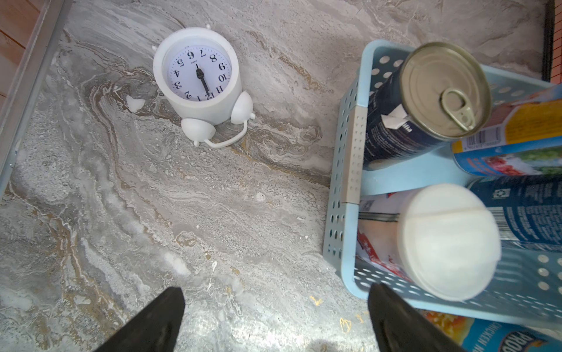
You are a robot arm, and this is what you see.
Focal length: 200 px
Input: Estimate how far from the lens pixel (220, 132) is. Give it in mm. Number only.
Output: 237
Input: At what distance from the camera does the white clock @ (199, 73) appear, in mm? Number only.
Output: 209
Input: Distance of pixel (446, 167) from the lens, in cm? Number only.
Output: 26.0
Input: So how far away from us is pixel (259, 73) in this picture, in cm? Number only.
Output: 25.2
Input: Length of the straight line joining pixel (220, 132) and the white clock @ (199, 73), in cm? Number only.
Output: 6.1
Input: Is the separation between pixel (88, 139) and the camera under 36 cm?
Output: yes
